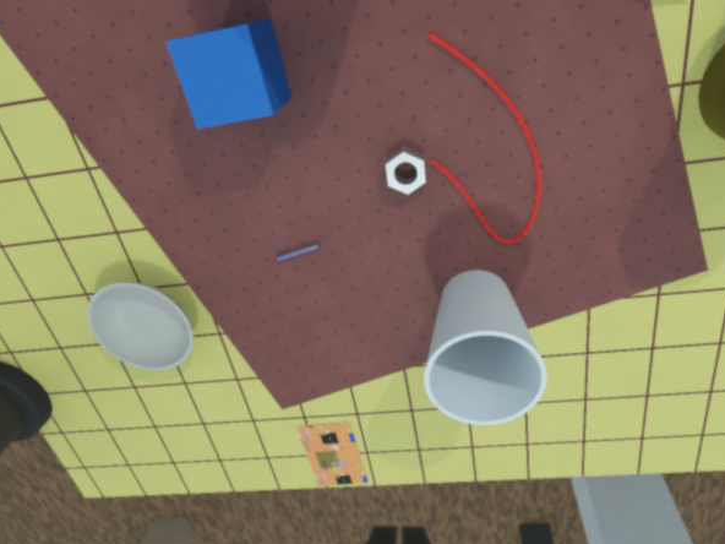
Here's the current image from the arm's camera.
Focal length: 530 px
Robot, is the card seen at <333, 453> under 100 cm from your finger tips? yep
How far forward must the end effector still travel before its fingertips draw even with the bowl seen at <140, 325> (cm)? 31.9 cm
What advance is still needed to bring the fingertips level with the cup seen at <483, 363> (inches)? 10.4 in
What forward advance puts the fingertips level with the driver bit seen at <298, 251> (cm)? 30.6 cm
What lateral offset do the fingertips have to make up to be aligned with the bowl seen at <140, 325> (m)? left: 0.227 m
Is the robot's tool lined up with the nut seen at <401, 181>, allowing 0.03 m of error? yep
